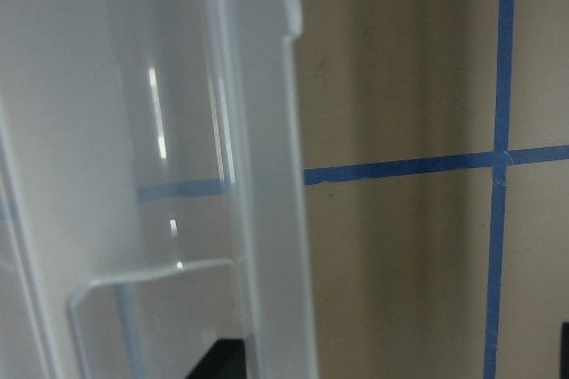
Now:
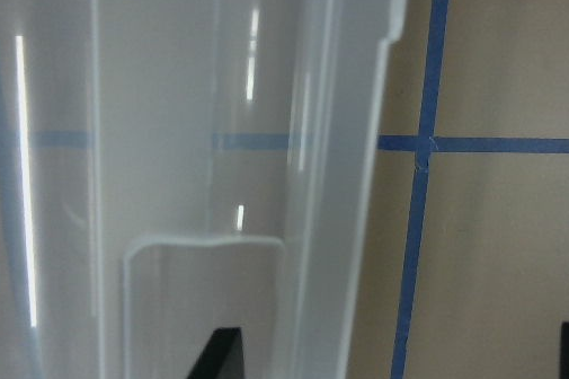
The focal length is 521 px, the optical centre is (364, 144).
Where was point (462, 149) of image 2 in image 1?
[535, 159]
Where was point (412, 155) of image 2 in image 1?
[489, 170]
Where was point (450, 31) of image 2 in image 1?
[516, 48]
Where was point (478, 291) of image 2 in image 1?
[560, 296]
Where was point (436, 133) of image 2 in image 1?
[510, 147]
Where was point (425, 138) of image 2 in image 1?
[500, 153]
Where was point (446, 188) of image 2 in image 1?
[523, 199]
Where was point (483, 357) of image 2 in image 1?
out of view
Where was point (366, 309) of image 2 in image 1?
[456, 326]
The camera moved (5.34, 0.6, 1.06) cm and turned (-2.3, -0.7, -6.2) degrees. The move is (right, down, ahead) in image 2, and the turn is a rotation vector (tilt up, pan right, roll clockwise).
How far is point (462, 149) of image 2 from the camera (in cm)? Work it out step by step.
Match in image 1: (535, 159)
Lens distortion: small
Without the rotation = (535, 159) rotated by (2.3, 0.7, 6.2) degrees = (540, 157)
Disparity in x = 540 − 462 = 78 px
Pixels from centre = 540 − 364 = 176 px
Depth = (focal length × move right − pixels from centre × move ahead) ÷ disparity = (521 × 5.34 − 176 × 1.06) ÷ 78 = (2782.14 − 186.56) ÷ 78 = 2595.58 ÷ 78 = 33.3 cm
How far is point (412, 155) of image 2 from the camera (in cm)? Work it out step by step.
Match in image 1: (489, 170)
Lens distortion: small
Without the rotation = (489, 170) rotated by (2.3, 0.7, 6.2) degrees = (493, 163)
Disparity in x = 493 − 412 = 81 px
Pixels from centre = 493 − 364 = 129 px
Depth = (focal length × move right − pixels from centre × move ahead) ÷ disparity = (521 × 5.34 − 129 × 1.06) ÷ 81 = (2782.14 − 136.74) ÷ 81 = 2645.4 ÷ 81 = 32.7 cm
